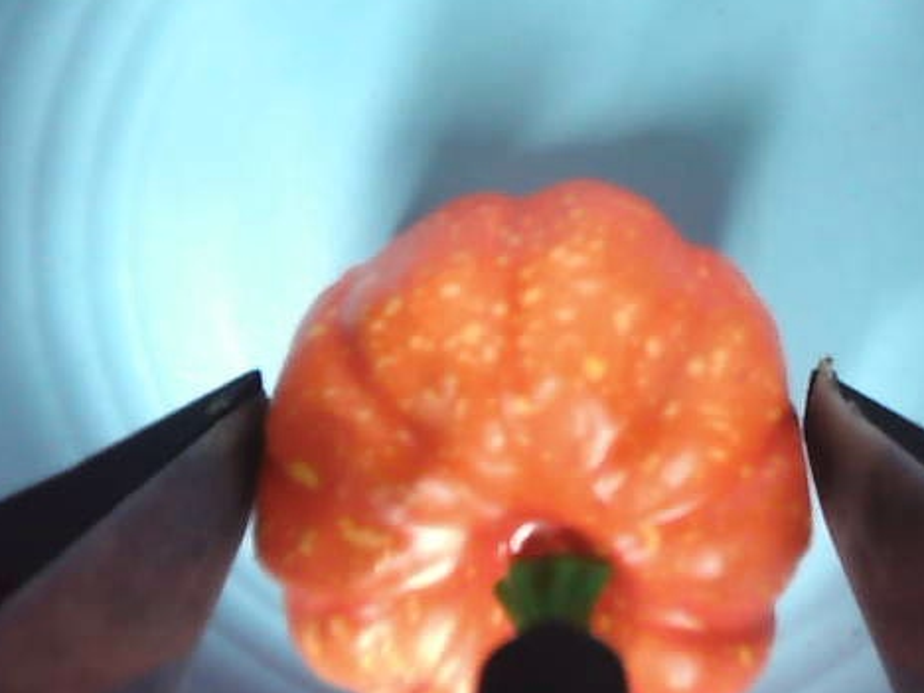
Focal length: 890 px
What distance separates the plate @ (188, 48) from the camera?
Estimated at 153 mm.
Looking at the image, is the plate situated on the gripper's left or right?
Left!
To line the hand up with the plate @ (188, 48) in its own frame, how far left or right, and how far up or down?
Shift 60 mm to the left and 45 mm up.
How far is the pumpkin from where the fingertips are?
Looks like 27 mm.
